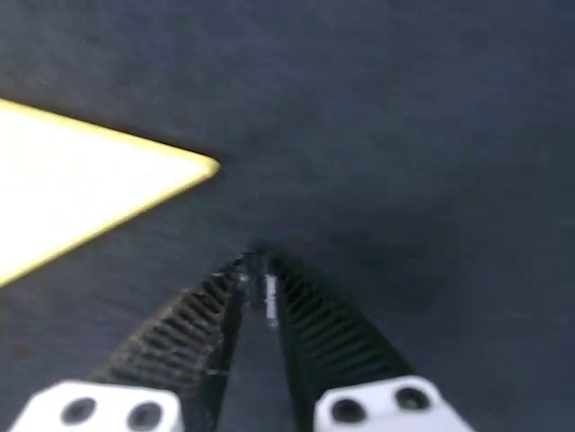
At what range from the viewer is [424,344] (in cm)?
13.5

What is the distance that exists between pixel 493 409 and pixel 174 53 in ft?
0.518

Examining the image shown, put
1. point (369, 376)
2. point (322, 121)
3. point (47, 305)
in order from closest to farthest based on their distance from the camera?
point (369, 376)
point (322, 121)
point (47, 305)

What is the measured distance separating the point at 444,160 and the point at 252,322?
2.92 inches

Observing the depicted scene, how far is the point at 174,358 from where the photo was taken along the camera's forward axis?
0.285 ft

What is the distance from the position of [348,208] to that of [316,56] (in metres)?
0.041

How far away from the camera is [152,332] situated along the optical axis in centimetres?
9.4

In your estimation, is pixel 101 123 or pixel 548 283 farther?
pixel 548 283

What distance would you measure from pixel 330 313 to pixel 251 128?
0.051 meters

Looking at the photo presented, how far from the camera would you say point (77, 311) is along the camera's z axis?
126mm

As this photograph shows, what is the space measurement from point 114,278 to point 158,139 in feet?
0.149

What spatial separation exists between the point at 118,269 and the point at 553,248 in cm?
12.9

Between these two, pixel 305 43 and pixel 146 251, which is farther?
pixel 146 251

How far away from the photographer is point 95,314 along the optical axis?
0.417ft

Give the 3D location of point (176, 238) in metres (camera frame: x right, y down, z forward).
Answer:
(-0.030, 0.008, 0.117)

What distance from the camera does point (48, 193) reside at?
0.362 ft

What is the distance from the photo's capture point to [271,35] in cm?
9.5

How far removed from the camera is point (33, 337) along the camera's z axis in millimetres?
130

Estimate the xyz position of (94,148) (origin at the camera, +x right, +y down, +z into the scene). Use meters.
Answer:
(-0.048, -0.016, 0.105)

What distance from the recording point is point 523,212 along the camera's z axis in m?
0.116

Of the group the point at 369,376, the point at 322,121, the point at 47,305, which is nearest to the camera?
the point at 369,376

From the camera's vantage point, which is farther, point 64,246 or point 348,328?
point 64,246

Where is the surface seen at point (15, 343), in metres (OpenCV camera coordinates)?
(-0.085, 0.043, 0.131)
